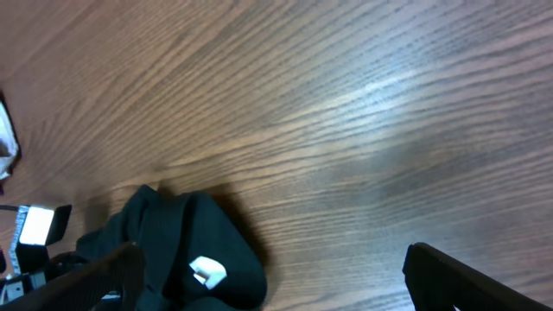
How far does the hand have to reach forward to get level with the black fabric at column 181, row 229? Approximately 147mm.
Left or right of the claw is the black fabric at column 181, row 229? My answer: left.
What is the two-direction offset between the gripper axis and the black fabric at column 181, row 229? Move the gripper 91mm to the left and 110mm down.
